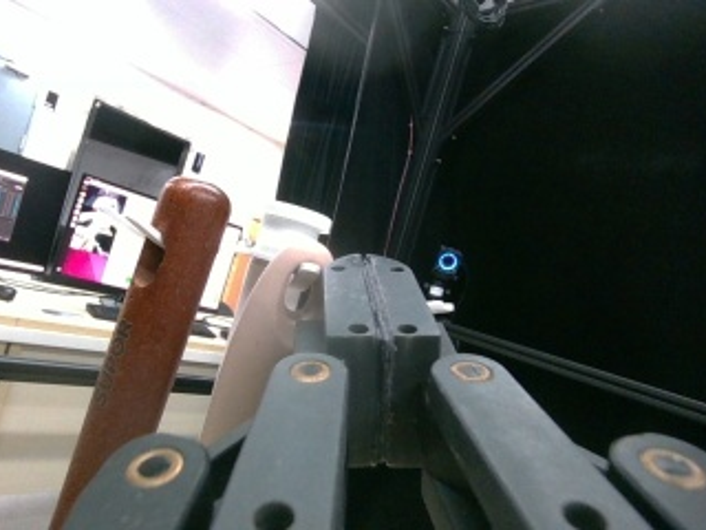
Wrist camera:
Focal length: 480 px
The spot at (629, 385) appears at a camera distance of 3.5 ft.
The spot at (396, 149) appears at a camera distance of 4.6 ft.
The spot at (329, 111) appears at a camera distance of 5.7 ft.
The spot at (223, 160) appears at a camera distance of 13.7 ft.
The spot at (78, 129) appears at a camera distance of 11.2 ft.
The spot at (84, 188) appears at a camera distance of 4.7 ft.
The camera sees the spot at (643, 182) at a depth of 3.7 ft.
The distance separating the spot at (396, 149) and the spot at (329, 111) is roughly 1.5 ft.
